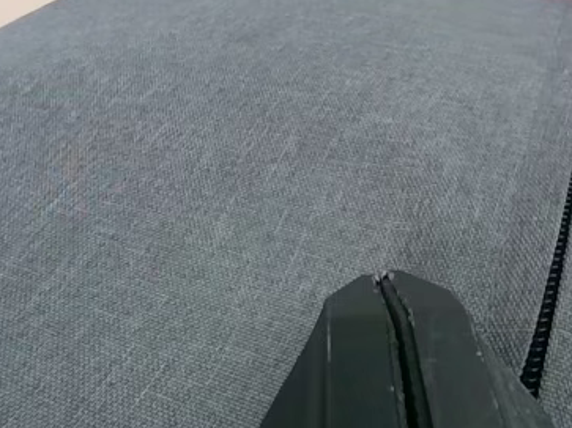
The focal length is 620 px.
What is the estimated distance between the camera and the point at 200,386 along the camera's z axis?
3.67 inches

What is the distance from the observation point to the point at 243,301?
0.105 m

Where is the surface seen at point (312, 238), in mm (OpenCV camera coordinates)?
(5, 5, 115)

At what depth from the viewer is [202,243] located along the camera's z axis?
116 millimetres

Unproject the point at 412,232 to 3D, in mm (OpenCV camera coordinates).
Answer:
(23, 3, 113)

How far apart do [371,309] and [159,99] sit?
96 mm

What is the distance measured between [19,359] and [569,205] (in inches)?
4.01

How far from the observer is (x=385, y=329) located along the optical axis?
2.84 inches

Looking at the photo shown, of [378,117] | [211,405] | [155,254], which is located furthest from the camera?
[378,117]

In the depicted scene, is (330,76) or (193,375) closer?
(193,375)

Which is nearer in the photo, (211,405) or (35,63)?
(211,405)

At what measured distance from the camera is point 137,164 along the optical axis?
135mm

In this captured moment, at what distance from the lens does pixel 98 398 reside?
3.66 inches

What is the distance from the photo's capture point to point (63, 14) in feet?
0.655

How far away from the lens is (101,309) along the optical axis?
0.106 metres

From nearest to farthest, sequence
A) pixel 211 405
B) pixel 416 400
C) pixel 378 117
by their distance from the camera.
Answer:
pixel 416 400, pixel 211 405, pixel 378 117

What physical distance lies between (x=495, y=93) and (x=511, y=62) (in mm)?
25

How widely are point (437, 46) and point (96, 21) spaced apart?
0.336ft

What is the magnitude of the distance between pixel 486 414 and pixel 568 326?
0.128 feet

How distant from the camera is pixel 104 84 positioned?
16.0 centimetres

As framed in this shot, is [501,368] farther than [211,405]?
No

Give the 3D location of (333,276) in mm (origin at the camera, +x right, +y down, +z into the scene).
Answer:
(8, 11, 107)

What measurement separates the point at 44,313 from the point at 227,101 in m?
0.069
